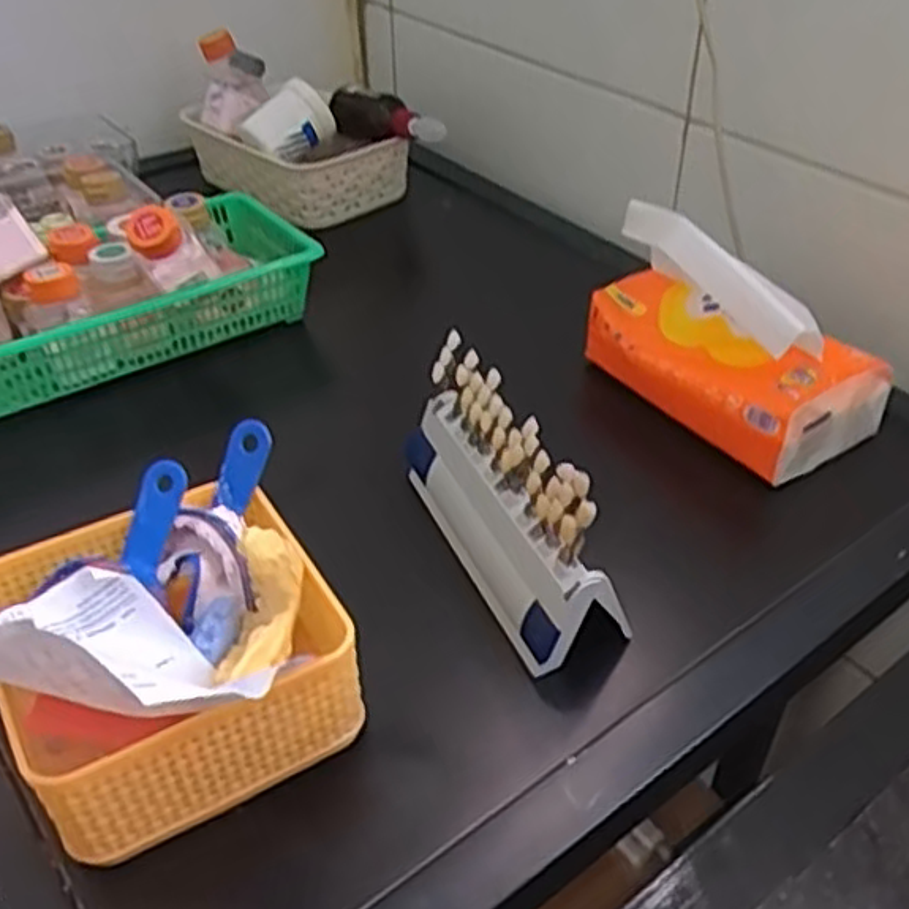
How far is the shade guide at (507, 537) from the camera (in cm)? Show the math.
Endpoints: (442, 344), (628, 641)
Physical span ≈ 18.2 cm
Span in pixels = sqrt((628 - 442)^2 + (641 - 344)^2) = 350 px
Focal length ≈ 930 px
Distance from the camera = focal length * physical span / span in pixels = 930 * 18.2 / 350 = 48.4 cm
